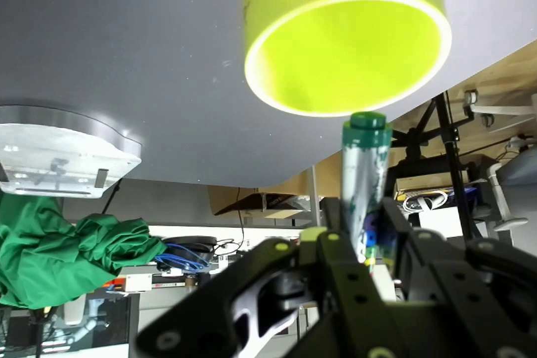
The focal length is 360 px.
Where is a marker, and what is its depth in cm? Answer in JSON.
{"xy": [364, 169], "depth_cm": 14.3}
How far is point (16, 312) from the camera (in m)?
2.340
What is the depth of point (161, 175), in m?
0.593
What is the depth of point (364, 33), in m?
0.185
